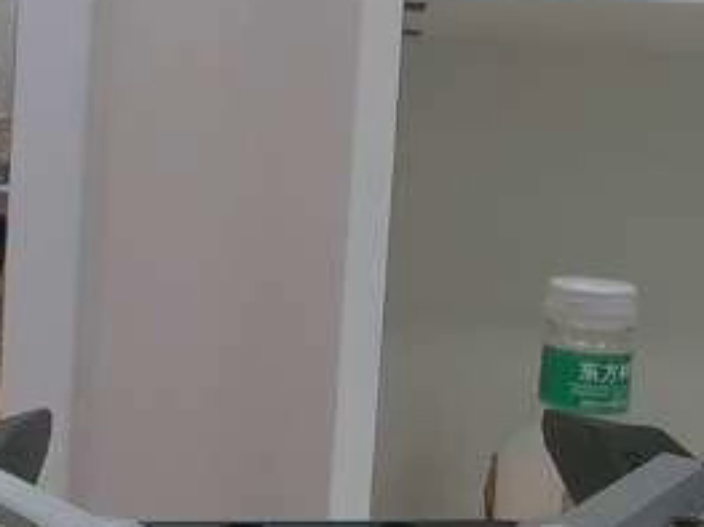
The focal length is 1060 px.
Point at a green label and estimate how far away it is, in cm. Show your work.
Position in the image: (576, 381)
Edge pixels: (539, 376), (629, 385)
Apparent size = sqrt((629 - 539)^2 + (385 - 376)^2) = 90 px
Actual size: about 4.0 cm
Distance = focal length * actual size / apparent size = 1060 * 4.0 / 90 = 47.1 cm
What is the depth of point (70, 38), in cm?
72.5
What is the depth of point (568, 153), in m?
0.678
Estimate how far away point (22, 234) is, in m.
0.742
